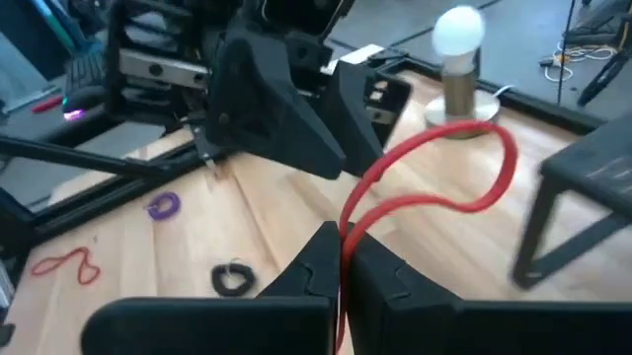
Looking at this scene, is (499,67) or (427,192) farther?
(499,67)

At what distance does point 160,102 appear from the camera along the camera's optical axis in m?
0.17

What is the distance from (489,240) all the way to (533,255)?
7.7cm

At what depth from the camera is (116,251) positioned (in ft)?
1.45

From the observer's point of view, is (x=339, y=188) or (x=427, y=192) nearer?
(x=427, y=192)

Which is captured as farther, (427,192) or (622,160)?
(427,192)

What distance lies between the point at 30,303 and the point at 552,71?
8.313ft

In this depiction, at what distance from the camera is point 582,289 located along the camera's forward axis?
0.26m

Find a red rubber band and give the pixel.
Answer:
(434, 187)

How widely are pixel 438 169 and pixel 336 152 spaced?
1.033 feet

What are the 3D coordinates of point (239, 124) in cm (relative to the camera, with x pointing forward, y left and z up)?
(16.4, 3.8, 2.8)

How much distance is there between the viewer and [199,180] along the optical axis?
520 millimetres

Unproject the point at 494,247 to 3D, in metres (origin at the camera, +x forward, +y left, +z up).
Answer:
(0.305, -0.174, -0.065)

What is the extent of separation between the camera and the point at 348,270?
8.8 centimetres

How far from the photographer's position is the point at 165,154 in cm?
58.5

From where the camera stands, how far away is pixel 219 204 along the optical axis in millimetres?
461

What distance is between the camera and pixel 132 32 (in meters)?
0.15

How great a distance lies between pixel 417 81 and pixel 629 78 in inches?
74.77
